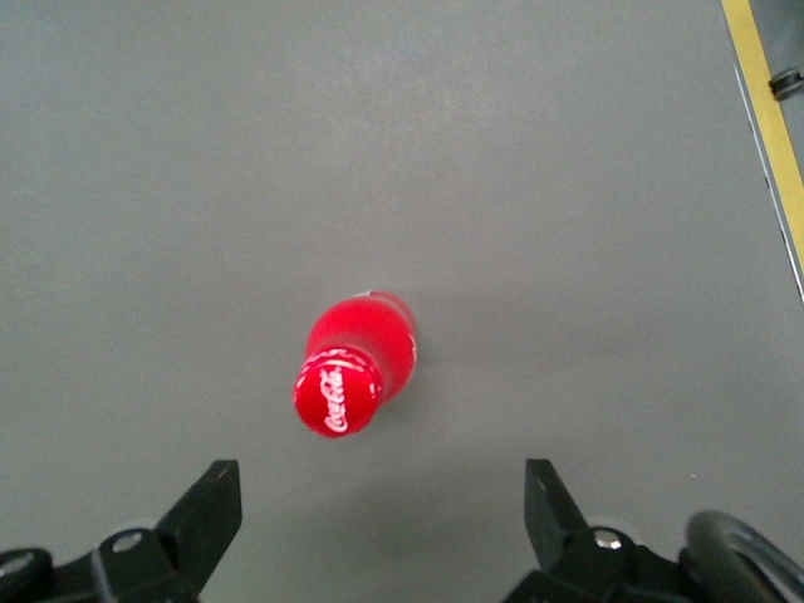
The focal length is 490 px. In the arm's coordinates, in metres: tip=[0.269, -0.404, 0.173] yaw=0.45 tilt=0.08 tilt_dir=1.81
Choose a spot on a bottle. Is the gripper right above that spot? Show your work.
Bottle: at (358, 364)
Spot straight below the gripper: (391, 366)
Error right in the image ≈ -0.005 m
Error up in the image ≈ 0.033 m
Image right, in the arm's axes = (cos(yaw), sin(yaw)) = (cos(0.45), sin(0.45)) = (0.900, 0.435)
Image up, in the arm's axes = (-sin(yaw), cos(yaw)) = (-0.435, 0.900)
Move = error right × image right + error up × image up = -0.005 × (0.900, 0.435) + 0.033 × (-0.435, 0.900) = (-0.019, 0.028) m
Goal = tip + move = (0.269, -0.404) + (-0.019, 0.028) = (0.250, -0.376) m
Length of the move = √((-0.019)² + 0.028²) = 0.034 m
Lined up (within 0.02 m)? 0.034 ≥ 0.02, so no
